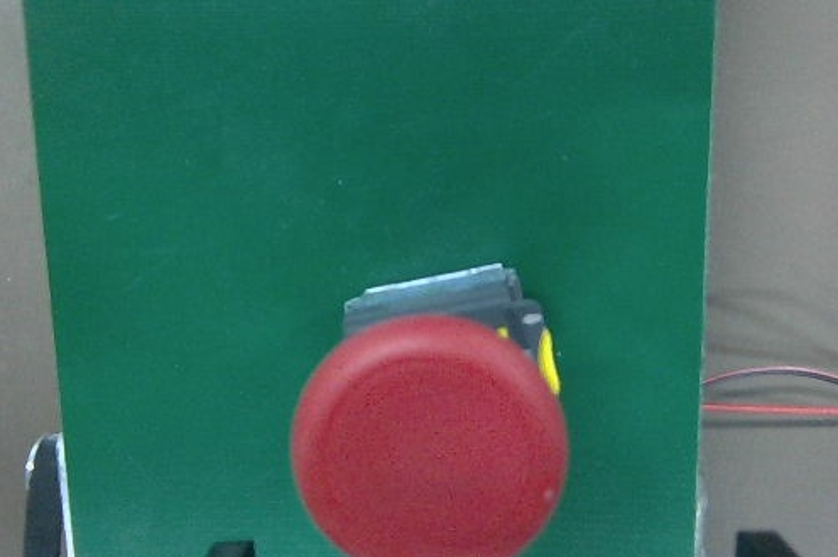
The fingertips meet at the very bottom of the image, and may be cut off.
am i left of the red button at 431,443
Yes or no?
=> No
